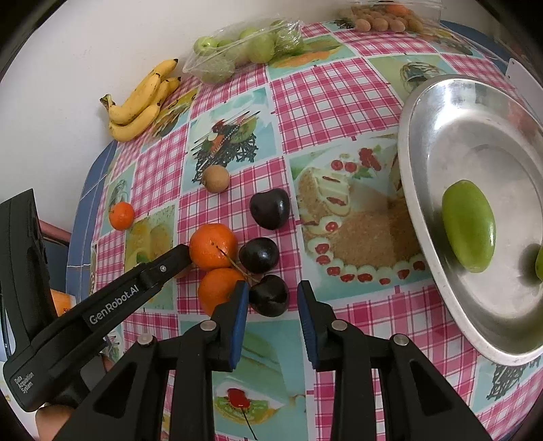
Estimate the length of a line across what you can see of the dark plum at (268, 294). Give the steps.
Physical span ≈ 2.6 cm
Endpoints: (268, 274), (268, 317)
Span in the image = 317 − 274 = 43 px
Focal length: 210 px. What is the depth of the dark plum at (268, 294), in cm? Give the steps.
Depth = focal length × physical span ÷ span in the image = 210 × 2.6 ÷ 43 = 12.7 cm
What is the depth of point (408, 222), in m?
0.115
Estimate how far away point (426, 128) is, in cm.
10.7
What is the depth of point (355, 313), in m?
0.115
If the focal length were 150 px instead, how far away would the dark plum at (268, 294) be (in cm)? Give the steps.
Depth = focal length × physical span ÷ span in the image = 150 × 2.6 ÷ 43 = 9.1 cm
